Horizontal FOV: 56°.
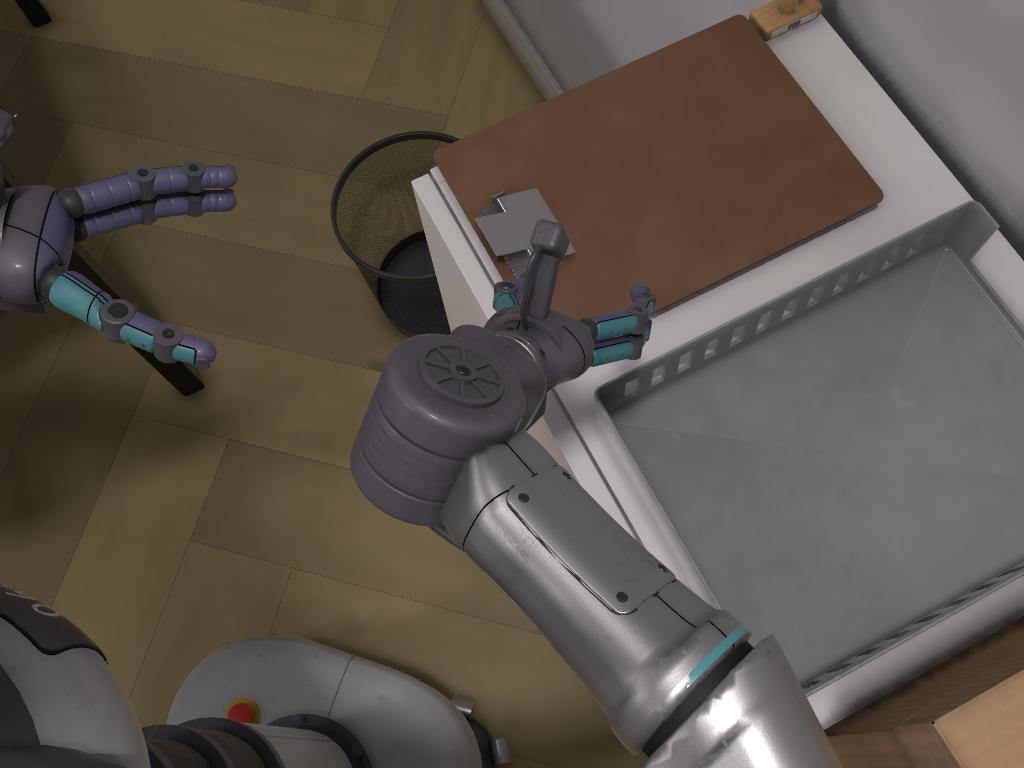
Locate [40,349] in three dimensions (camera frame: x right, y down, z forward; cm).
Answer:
(-84.2, -6.2, 171.7)

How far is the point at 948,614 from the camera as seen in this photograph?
0.64 meters

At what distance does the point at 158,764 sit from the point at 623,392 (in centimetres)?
43.1

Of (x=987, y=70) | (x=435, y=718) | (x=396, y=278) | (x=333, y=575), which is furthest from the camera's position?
(x=333, y=575)

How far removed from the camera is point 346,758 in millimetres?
1169

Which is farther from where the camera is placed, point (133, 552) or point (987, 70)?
point (133, 552)

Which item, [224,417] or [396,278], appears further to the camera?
[224,417]

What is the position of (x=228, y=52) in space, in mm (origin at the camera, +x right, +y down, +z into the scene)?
(-572, -669, 1939)

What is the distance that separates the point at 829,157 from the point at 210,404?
1.18m

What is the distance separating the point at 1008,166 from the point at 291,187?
1.33 m

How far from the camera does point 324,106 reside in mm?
1878

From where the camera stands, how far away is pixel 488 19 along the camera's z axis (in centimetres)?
193.6

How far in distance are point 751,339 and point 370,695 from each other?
28.51 inches

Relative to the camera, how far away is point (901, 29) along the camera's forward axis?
0.83m

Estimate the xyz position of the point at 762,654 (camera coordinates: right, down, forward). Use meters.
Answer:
(0.086, 0.092, 0.328)

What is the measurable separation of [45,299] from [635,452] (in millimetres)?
468

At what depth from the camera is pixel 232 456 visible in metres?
1.62

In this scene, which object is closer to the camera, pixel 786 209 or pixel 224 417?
pixel 786 209

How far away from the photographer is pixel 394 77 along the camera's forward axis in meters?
1.90

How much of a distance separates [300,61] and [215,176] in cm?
160.1

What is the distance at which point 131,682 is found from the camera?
149.8cm

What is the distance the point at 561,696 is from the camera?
57.38 inches

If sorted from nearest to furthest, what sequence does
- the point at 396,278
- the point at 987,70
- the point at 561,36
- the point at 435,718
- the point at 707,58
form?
the point at 987,70, the point at 707,58, the point at 435,718, the point at 396,278, the point at 561,36
